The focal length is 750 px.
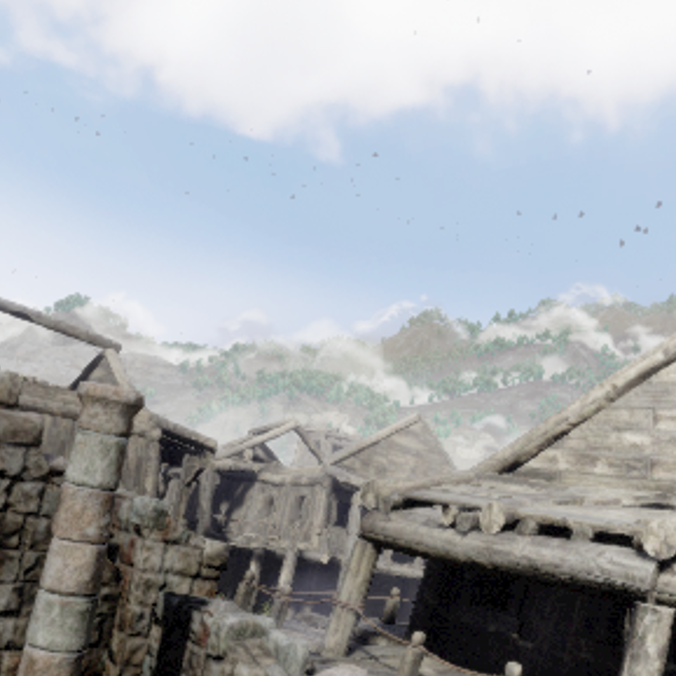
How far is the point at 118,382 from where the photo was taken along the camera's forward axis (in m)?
25.1

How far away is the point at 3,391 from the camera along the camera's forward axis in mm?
8784

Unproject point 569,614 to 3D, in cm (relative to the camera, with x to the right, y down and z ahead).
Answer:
(339, 406, 1035)

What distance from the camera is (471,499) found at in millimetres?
10315

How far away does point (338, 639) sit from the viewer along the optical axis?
10.4 meters

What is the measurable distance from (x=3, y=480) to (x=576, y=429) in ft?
27.3

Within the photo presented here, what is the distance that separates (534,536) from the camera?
29.4ft

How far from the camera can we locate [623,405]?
1129cm

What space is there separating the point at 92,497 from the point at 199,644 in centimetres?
327

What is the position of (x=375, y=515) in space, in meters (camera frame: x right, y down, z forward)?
(0.56, 2.71, 10.85)

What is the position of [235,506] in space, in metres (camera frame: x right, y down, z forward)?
(-4.46, 7.47, 31.61)

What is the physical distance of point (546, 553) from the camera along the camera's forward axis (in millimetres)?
8560

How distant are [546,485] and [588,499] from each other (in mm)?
949

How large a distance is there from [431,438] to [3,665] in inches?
936

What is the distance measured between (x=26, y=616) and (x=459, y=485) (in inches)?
267

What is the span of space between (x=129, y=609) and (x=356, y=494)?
16.6 metres

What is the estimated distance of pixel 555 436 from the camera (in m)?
11.9

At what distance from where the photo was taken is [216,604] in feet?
29.7
